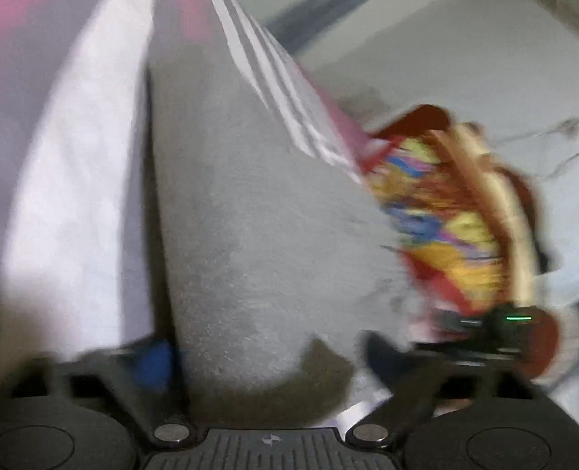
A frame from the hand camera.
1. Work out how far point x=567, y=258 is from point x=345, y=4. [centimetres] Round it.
That's roughly 178 centimetres.
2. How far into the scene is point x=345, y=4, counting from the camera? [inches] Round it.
Somewhere near 67 inches.
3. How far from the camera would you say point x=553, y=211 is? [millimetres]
It's about 1194 millimetres away.
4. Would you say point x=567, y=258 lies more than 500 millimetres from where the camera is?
Yep
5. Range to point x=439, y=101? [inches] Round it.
64 inches from the camera.
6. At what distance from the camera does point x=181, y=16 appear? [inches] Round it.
Point x=181, y=16 sits about 16 inches away.
